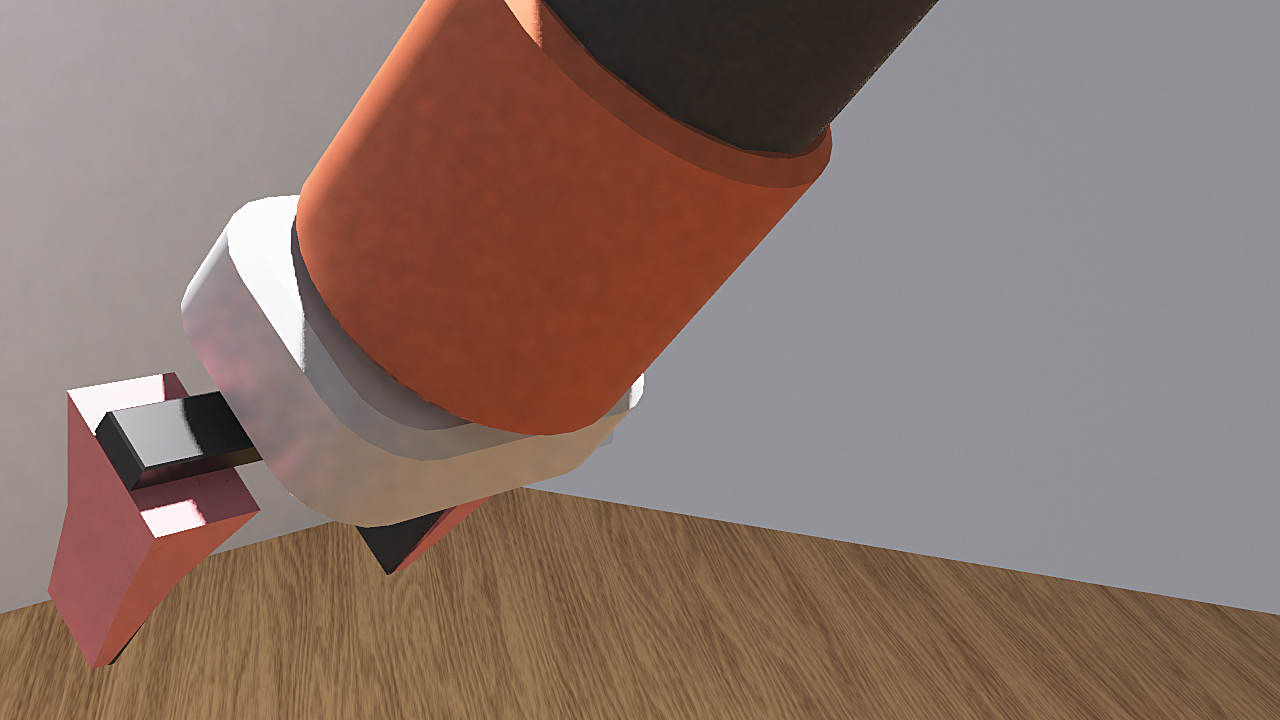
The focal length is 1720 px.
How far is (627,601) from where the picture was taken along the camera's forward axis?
371.8 cm

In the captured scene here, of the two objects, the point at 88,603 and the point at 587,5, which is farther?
the point at 88,603

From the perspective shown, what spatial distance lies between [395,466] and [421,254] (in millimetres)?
35

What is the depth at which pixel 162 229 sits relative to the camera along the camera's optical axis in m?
2.998

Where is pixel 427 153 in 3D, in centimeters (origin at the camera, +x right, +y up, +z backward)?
(-3.1, 3.0, -25.1)

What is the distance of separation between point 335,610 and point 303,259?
312.5cm

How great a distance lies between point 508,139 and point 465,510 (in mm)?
134

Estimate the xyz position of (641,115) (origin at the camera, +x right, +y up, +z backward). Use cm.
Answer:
(0.0, 3.4, -23.7)

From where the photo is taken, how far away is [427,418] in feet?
0.886

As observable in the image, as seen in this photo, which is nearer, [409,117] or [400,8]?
[409,117]

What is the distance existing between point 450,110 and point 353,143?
0.026m

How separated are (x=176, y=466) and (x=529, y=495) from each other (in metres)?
3.959

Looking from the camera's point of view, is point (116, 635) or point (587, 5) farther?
point (116, 635)

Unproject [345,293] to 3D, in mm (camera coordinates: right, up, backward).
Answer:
(-46, 10, -266)

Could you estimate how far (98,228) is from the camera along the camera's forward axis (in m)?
2.869

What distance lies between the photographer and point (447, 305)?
0.258 m

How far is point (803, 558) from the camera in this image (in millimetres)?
4261

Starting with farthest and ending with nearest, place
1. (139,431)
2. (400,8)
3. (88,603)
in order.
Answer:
(400,8) → (88,603) → (139,431)

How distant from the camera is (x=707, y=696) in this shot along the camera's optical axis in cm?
335.7

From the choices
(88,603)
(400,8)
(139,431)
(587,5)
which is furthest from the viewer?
(400,8)

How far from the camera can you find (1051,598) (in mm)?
4434

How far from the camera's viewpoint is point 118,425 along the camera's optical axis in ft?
0.874

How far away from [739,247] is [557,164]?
3.4cm
